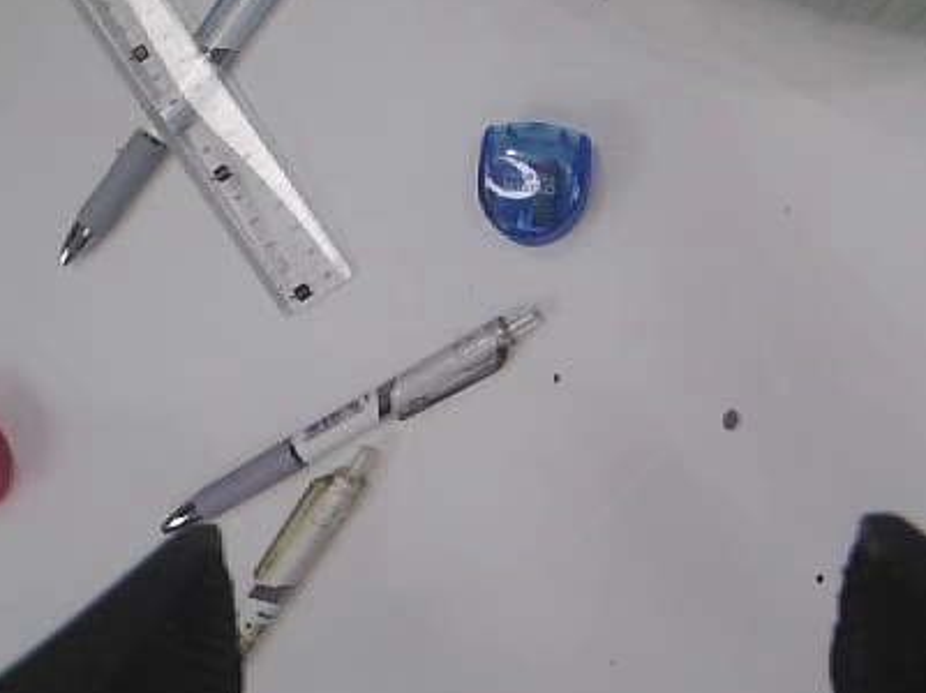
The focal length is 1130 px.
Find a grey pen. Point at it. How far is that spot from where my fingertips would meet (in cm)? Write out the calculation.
Where the fingertips would meet: pixel (529, 552), depth ~ 12.1 cm
Grey pen: pixel (481, 352), depth ~ 38.1 cm
Ahead = object depth - fingertip depth = 38.1 - 12.1 = 26.0 cm
Right of the fingertips ~ -1.9 cm
Down from the fingertips ~ -1.3 cm
Total distance = sqrt(ahead**2 + right**2 + down**2) = sqrt(26.0**2 + (-1.9)**2 + (-1.3)**2) = 26.1 cm
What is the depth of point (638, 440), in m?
0.381
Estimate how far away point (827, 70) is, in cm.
37.9
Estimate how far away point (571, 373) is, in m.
0.385
